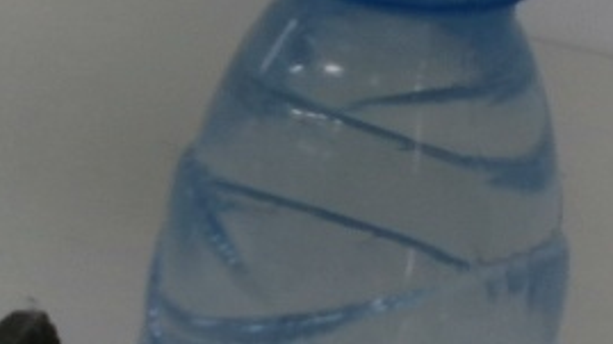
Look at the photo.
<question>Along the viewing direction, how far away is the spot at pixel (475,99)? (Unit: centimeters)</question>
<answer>The depth is 38.0 cm.</answer>
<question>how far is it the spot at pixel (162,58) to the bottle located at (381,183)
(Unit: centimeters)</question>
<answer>roughly 10.4 cm</answer>
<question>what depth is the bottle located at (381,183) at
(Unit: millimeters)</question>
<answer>I'd say 331 mm.</answer>
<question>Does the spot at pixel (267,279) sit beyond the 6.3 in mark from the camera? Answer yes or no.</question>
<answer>Yes</answer>
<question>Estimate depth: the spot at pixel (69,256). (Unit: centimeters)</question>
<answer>28.9 cm, roughly.</answer>
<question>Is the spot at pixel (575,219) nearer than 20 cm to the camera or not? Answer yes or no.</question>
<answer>No</answer>
